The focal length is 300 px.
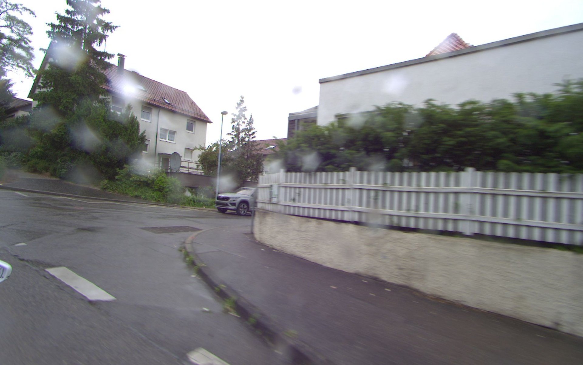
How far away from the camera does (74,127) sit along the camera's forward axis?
54.8 ft

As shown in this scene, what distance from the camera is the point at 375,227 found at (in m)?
5.03

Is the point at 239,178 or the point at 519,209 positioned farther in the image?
the point at 239,178

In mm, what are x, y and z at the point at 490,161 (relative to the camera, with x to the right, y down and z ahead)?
(2974, -431, 4516)

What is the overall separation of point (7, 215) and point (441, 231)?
9999 millimetres

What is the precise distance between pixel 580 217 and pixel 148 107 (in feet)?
107

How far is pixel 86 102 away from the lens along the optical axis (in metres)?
18.2

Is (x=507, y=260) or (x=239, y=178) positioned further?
(x=239, y=178)

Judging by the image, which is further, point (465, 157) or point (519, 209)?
point (465, 157)

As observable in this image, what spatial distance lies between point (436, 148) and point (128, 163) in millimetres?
17820

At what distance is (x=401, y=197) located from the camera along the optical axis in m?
4.98

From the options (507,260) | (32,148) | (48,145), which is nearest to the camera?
(507,260)

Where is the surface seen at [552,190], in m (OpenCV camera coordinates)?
(3.35, 0.00, 3.87)

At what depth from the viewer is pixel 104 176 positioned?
17.5m

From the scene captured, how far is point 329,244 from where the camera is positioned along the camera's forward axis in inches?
216

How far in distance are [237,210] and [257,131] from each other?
8420mm

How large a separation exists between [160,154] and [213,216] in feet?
66.1

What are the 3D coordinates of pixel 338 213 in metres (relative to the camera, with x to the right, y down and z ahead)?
(0.88, 0.42, 5.76)

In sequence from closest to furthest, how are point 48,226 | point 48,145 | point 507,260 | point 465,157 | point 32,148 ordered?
1. point 507,260
2. point 465,157
3. point 48,226
4. point 48,145
5. point 32,148

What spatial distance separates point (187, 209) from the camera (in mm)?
15597

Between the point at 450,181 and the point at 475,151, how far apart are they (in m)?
0.57

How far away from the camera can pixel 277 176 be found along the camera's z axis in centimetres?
685

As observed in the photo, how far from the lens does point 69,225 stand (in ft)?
24.3
